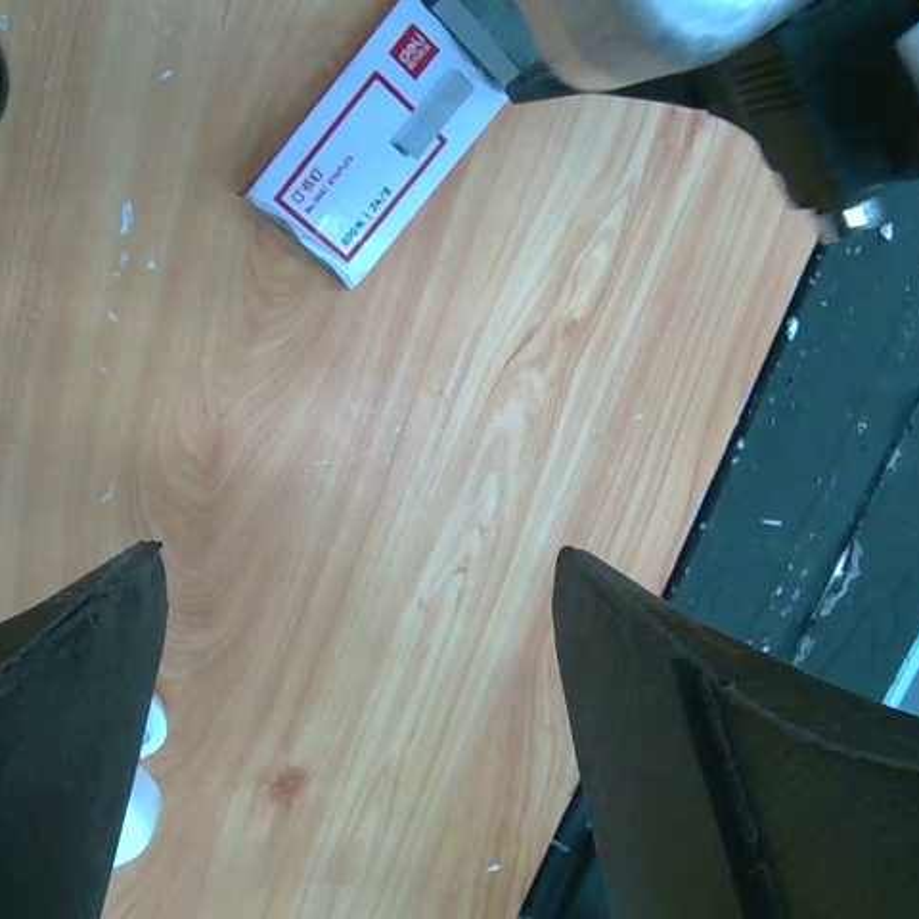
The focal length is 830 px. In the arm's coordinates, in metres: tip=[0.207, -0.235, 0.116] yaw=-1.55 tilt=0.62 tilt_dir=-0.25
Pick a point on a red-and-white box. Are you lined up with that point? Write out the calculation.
Red-and-white box: pixel (403, 113)
Spot straight below the gripper: (292, 420)
Offset right in the picture ≈ 0.030 m
Offset up in the picture ≈ 0.086 m
Picture right, in the arm's axes = (cos(yaw), sin(yaw)) = (cos(-1.55), sin(-1.55)) = (0.021, -1.000)
Picture up, in the arm's axes = (-sin(yaw), cos(yaw)) = (1.000, 0.021)
Move = offset right × picture right + offset up × picture up = 0.030 × (0.021, -1.000) + 0.086 × (1.000, 0.021) = (0.087, -0.028) m
Goal = tip + move = (0.207, -0.235) + (0.087, -0.028) = (0.294, -0.263) m
Distance to move = √(0.087² + (-0.028)²) = 0.091 m
Lined up (within 0.02 m)? 0.091 ≥ 0.02, so no
